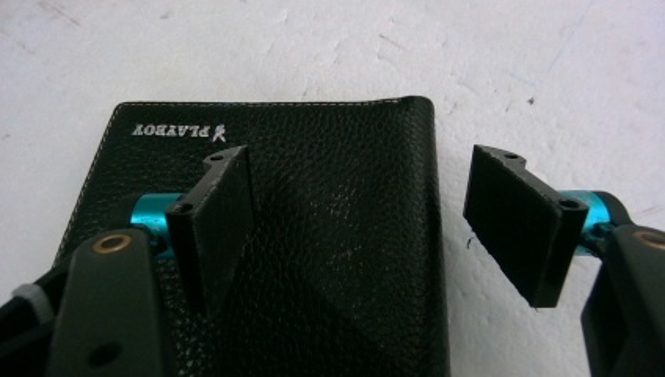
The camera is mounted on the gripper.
| range to the wallet at (330,236) | 99 millimeters. |
| the point at (18,44) distance to camera | 152 millimeters. |
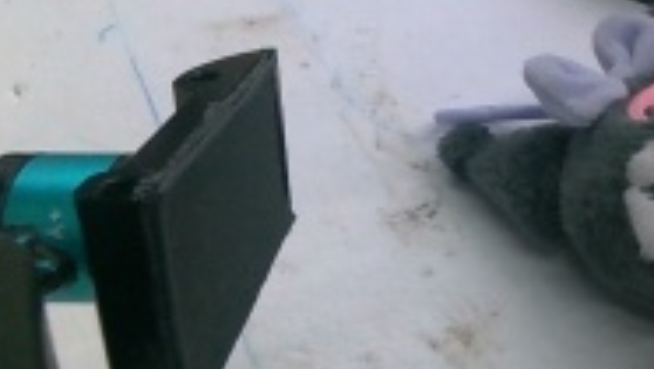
| range to the point at (613,244) | 165 millimeters. |
| the point at (19,209) distance to camera | 86 millimeters. |
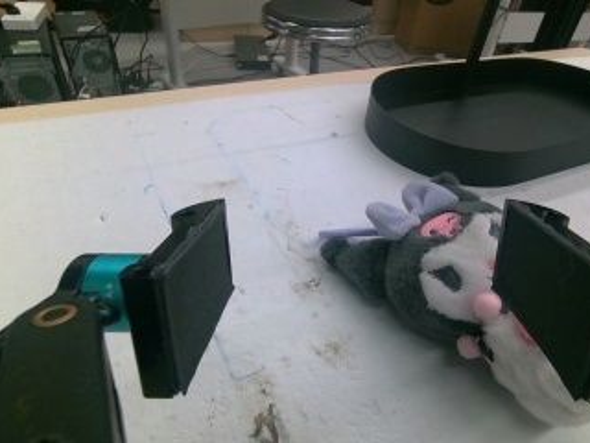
| range to the tray at (491,157) | 264 millimeters. |
| the point at (548,122) distance to camera | 371 millimeters. |
